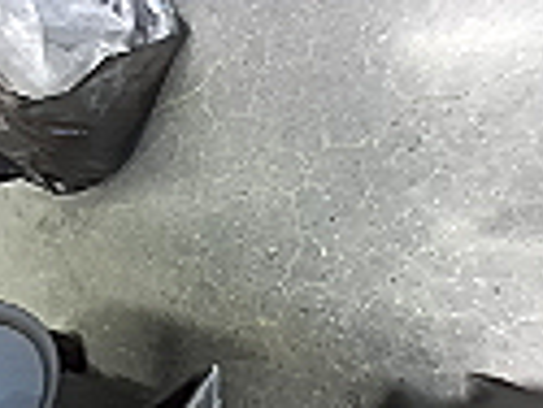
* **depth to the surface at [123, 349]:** 606 mm
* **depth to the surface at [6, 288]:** 833 mm
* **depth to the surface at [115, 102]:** 476 mm
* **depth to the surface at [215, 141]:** 475 mm
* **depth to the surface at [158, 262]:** 547 mm
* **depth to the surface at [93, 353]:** 656 mm
